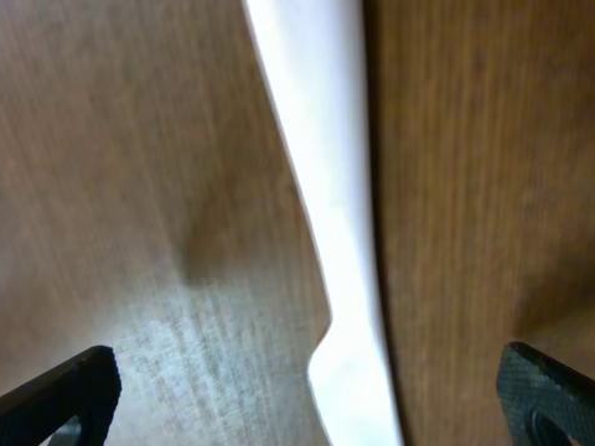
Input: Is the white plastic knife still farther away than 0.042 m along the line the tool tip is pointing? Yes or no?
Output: no
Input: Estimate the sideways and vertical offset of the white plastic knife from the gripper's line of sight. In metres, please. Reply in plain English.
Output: To point right at the white plastic knife, I need to shift 0.000 m right and 0.070 m up.
